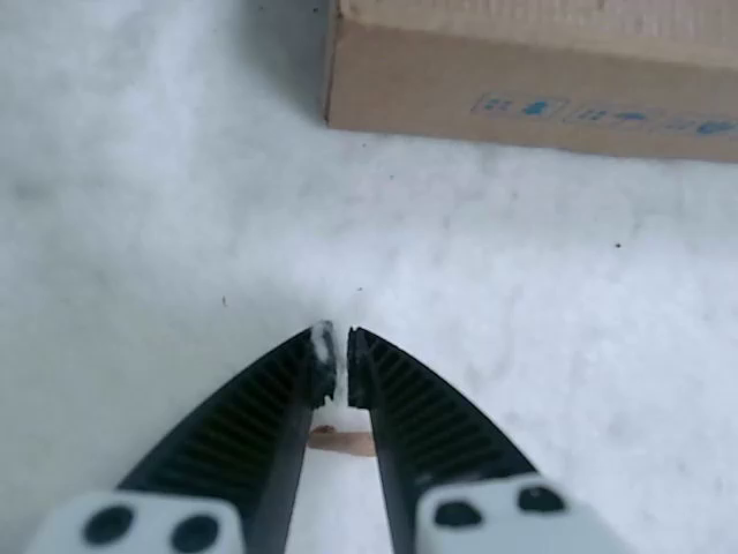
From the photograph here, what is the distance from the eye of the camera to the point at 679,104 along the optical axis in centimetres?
14.0

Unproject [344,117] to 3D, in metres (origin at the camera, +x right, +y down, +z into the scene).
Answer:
(-0.010, -0.048, 0.155)

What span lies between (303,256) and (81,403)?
0.074m

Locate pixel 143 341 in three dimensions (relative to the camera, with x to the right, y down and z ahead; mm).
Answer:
(-67, 18, 148)

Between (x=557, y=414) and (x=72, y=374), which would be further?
(x=557, y=414)

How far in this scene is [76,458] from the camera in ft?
0.460

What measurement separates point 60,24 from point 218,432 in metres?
0.132

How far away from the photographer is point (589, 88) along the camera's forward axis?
0.431 ft

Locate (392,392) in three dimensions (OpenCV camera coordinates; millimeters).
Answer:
(3, 25, 113)

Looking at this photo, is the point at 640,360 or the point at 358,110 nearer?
the point at 358,110

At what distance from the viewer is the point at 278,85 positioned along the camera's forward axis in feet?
0.542

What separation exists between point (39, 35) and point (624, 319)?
20.7 centimetres

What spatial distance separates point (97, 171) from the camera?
0.151 m

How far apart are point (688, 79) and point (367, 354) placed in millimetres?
102

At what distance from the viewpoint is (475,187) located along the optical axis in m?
0.178

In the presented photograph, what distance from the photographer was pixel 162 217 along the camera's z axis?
15.4 centimetres

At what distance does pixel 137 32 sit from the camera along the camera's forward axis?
0.158 m

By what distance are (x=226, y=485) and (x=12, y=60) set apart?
0.436 ft

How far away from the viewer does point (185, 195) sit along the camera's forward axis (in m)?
0.156

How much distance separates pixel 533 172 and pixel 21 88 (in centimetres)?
16.1

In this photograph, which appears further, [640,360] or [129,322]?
[640,360]
